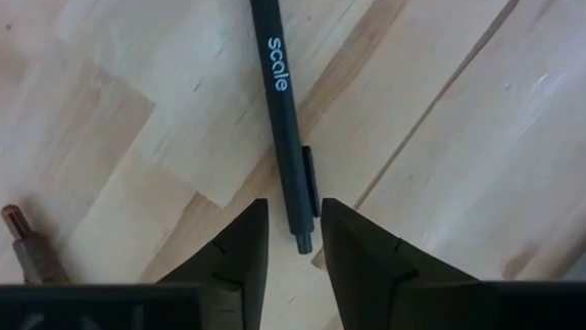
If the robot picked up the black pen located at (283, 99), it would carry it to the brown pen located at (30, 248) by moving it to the left in the frame.
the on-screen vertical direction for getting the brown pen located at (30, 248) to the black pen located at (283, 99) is up
